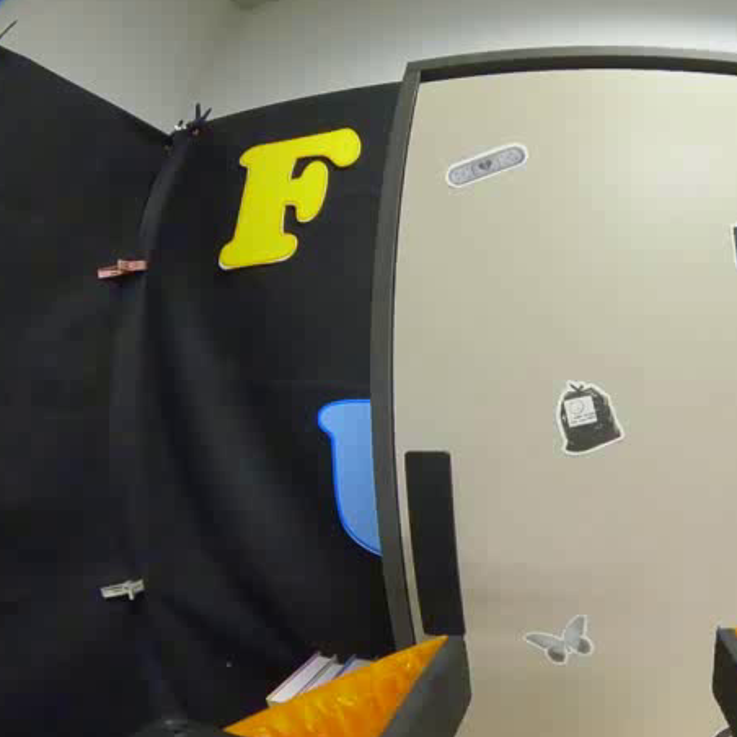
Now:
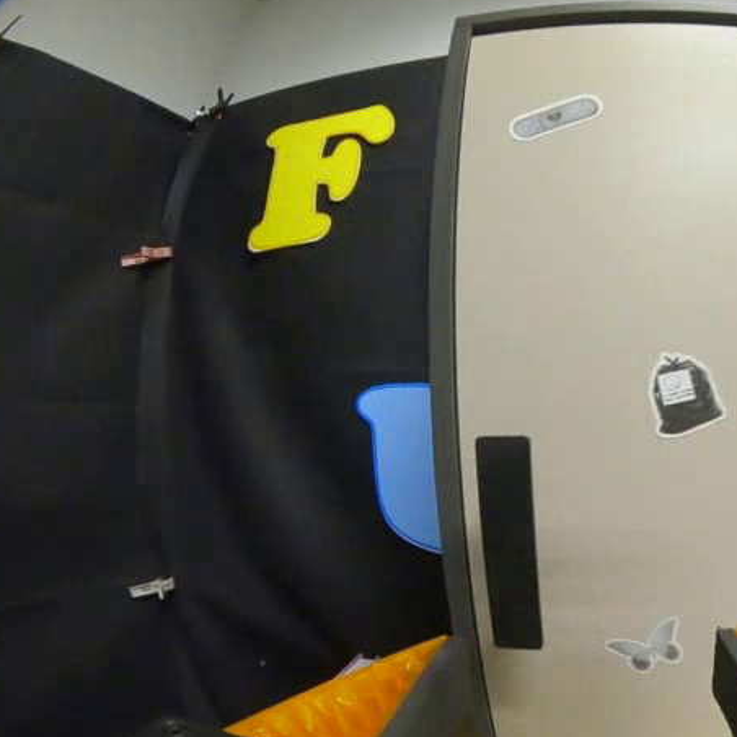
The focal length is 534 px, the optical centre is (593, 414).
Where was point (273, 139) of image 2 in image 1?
[246, 158]
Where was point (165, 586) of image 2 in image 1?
[135, 587]
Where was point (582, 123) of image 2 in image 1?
[510, 170]
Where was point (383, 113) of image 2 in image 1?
[351, 136]
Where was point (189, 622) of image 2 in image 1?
[157, 623]
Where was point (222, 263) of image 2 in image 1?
[193, 278]
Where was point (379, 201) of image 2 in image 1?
[342, 224]
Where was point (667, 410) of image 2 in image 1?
[572, 431]
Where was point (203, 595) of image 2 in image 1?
[169, 597]
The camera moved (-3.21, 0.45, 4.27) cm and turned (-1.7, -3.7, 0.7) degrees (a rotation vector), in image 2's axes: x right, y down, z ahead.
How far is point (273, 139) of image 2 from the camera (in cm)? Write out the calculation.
In image 1: (246, 158)
Lens distortion: too large to triangulate
Depth: about 74.5 cm
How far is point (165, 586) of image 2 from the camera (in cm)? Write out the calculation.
In image 1: (135, 587)
Lens distortion: too large to triangulate
Depth: about 75.4 cm
